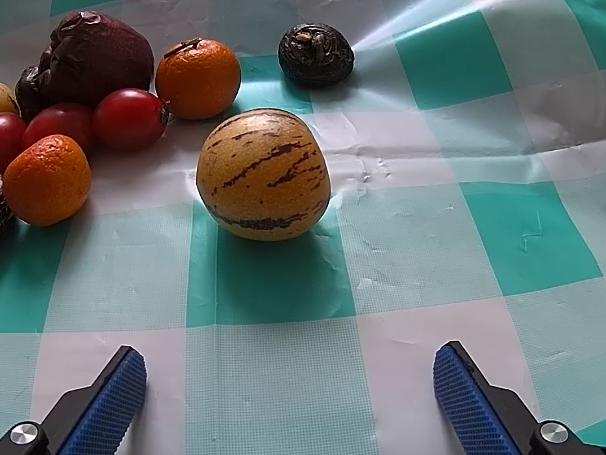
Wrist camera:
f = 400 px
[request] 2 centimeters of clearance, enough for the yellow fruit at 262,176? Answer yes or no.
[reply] No
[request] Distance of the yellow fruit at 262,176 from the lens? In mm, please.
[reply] 118 millimeters or so.
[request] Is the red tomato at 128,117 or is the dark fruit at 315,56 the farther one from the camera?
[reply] The dark fruit is more distant.
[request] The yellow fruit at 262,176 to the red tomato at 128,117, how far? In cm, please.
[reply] Around 8.8 centimeters, point to point.
